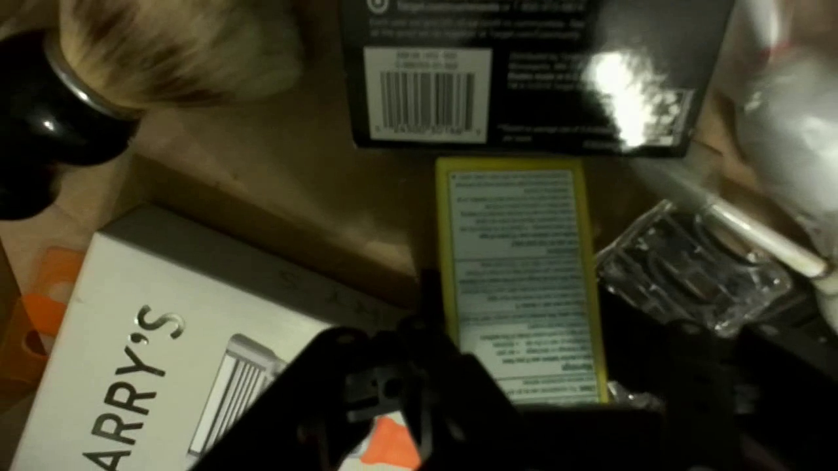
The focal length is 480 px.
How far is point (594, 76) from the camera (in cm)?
12.7
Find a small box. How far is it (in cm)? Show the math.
Pixel: (571, 77)
Endpoints: (347, 78), (710, 78)
Span in pixels = 710 - 347 = 363 px
Real span: about 9.5 cm
Distance from the camera = focal length * real span / span in pixels = 480 * 9.5 / 363 = 12.6 cm
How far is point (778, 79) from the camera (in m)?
0.137
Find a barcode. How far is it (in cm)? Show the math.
Pixel: (429, 84)
Endpoints: (367, 94), (488, 96)
Span in pixels = sqrt((488 - 367)^2 + (96 - 94)^2) = 121 px
Real span: about 3.4 cm
Distance from the camera = focal length * real span / span in pixels = 480 * 3.4 / 121 = 13.5 cm
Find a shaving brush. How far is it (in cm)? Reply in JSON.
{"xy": [138, 56], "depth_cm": 11.7}
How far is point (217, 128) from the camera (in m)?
0.164
